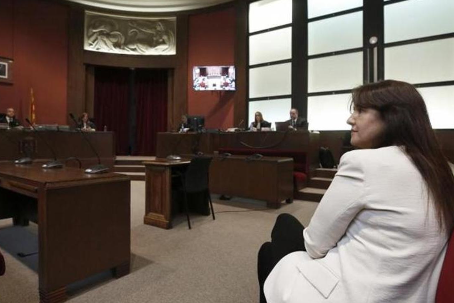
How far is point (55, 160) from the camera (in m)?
2.477
